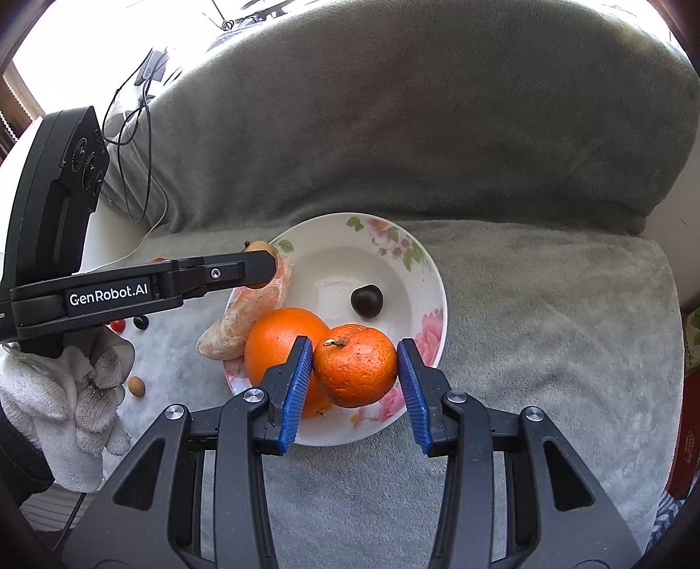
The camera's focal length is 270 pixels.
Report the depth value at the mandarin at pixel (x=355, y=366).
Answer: about 0.104 meters
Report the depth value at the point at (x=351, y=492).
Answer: about 0.142 meters
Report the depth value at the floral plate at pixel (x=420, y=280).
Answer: about 0.178 meters
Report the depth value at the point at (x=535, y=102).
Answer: about 0.120 meters
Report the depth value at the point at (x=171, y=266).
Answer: about 0.084 meters
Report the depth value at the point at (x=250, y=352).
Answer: about 0.157 meters
